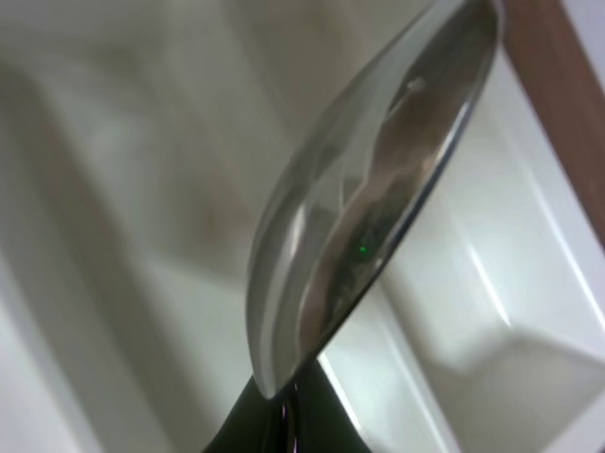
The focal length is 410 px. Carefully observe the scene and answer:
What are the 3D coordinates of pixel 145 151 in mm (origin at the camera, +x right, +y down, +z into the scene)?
(-68, -32, 173)

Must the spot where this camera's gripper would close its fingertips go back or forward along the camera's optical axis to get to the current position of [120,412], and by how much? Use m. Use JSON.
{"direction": "forward", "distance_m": 0.053}

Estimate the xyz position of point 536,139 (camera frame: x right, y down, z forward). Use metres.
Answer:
(0.109, -0.041, 0.193)

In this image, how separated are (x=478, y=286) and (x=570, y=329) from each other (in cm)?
4.5

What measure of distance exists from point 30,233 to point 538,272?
0.22 metres

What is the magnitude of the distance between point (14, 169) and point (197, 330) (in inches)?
3.57

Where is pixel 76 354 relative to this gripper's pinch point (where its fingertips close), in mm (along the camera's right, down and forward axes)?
(-79, 12, 51)

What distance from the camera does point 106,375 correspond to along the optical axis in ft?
0.49

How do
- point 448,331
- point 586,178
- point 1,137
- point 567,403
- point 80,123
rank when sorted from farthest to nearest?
1. point 586,178
2. point 448,331
3. point 567,403
4. point 80,123
5. point 1,137

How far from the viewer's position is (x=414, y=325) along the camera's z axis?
0.21 metres

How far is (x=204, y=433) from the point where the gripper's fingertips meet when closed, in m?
0.09

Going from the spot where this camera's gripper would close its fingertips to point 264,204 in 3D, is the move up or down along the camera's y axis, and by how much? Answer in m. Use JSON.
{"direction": "up", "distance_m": 0.044}

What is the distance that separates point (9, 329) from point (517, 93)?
0.776 feet

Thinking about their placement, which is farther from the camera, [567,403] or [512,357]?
[512,357]

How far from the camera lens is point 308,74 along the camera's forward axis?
0.21m

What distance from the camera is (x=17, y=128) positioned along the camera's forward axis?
14.4cm

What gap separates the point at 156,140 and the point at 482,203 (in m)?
0.16

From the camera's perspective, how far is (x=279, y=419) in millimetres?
67

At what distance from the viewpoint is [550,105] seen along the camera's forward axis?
0.28 metres

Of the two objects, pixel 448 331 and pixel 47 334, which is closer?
pixel 47 334

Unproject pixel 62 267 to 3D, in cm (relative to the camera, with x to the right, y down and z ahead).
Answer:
(-8.9, 1.5, 14.8)

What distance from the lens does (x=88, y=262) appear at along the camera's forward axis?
154 mm

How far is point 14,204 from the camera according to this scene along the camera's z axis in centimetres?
13.4

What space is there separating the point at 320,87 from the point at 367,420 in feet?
0.53

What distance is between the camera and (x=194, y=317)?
0.17 meters

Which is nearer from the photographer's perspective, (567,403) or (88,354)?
(88,354)

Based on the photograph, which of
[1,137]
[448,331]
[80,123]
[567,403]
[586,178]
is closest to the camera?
[1,137]
